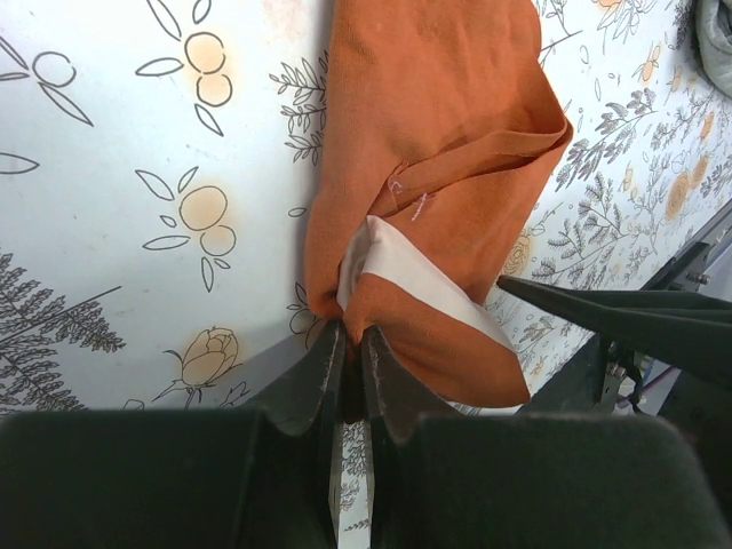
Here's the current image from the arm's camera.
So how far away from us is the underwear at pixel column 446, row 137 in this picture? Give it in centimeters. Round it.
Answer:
Approximately 15 cm.
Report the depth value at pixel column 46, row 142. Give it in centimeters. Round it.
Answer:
Roughly 9 cm.
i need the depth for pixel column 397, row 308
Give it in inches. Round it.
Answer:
The camera is 5 in from pixel column 397, row 308.
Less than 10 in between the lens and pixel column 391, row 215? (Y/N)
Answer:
Y.
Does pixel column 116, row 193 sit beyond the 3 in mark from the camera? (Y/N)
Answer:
Y.
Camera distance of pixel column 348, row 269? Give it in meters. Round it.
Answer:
Approximately 0.14 m.
